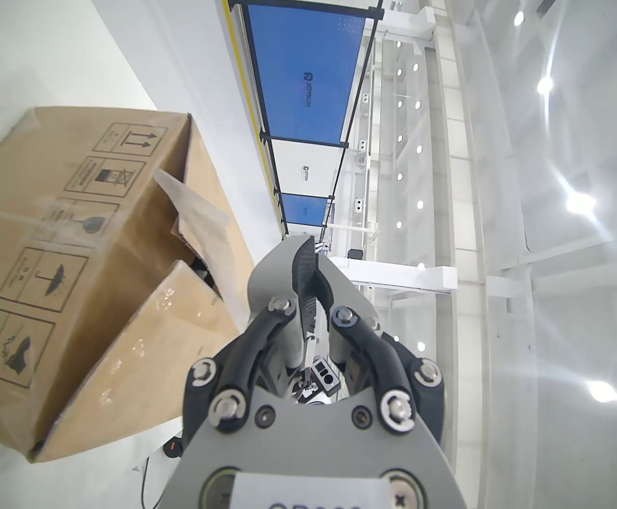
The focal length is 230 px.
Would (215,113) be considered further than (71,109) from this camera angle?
Yes

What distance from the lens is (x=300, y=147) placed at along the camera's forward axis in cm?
315.1

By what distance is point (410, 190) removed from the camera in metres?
9.836

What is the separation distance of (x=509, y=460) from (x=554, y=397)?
2051 millimetres

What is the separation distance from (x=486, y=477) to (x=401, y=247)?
776.3cm

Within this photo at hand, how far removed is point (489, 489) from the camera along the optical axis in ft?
17.569

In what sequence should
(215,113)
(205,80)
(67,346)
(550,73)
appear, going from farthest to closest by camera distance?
(550,73) > (215,113) > (205,80) > (67,346)

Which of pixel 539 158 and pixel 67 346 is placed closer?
pixel 67 346

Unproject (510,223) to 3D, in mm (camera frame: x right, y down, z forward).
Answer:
(6603, -1051, 7560)

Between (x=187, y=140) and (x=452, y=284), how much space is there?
8.870 meters

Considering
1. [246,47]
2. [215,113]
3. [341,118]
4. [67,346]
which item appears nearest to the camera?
[67,346]

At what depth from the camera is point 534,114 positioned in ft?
21.696

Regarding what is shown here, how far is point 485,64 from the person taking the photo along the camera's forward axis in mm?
8083

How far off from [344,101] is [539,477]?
27.624 ft

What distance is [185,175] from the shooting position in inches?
7.28

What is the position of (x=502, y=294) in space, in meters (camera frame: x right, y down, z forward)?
(6.391, 1.387, 7.625)

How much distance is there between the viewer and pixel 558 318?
560.0 cm

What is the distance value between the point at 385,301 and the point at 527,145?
764.0cm

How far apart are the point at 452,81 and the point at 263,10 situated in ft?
35.508

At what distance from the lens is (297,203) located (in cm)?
466.9

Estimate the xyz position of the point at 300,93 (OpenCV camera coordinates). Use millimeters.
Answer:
(-162, -1702, 2388)

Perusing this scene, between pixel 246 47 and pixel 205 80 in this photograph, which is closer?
pixel 205 80

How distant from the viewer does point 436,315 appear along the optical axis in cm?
861.1
